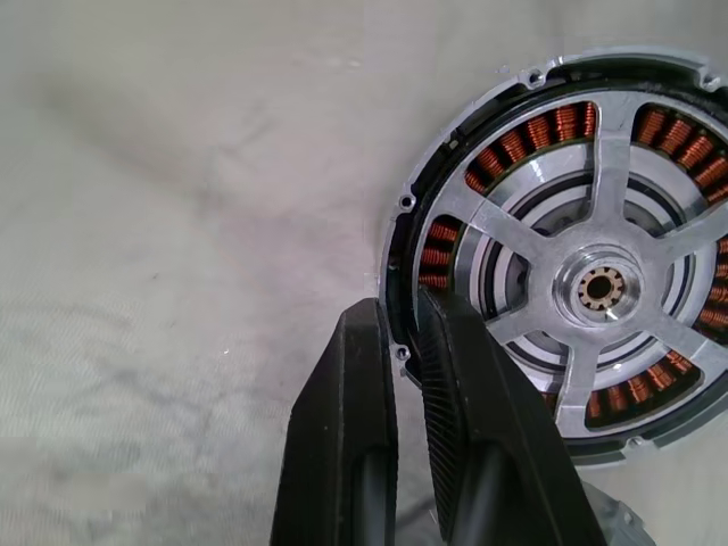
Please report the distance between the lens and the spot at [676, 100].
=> about 0.104 m
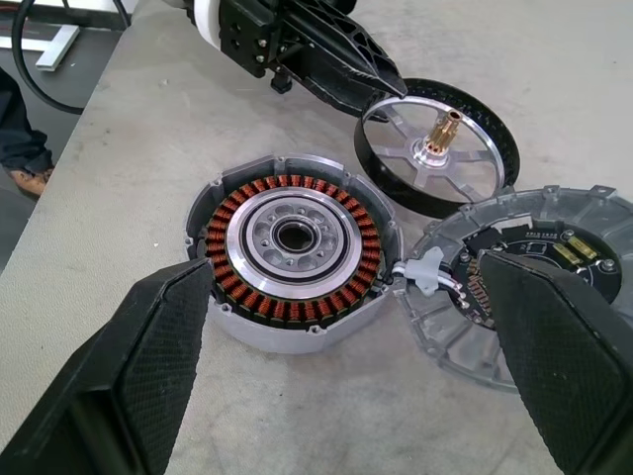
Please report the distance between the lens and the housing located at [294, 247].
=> about 0.172 m
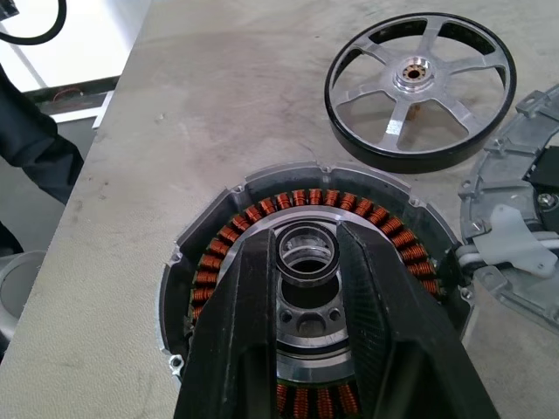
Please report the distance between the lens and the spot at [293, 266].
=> about 0.108 m
